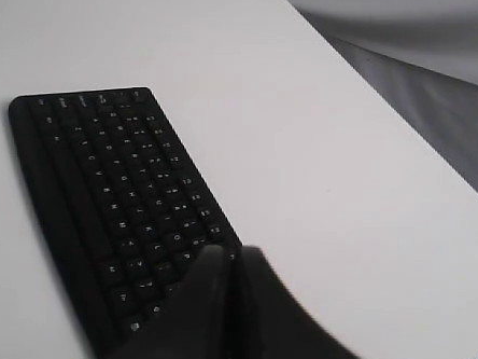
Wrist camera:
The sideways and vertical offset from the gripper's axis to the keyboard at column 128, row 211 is 77mm to the left and 115mm down.
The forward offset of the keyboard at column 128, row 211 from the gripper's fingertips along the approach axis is 293mm.
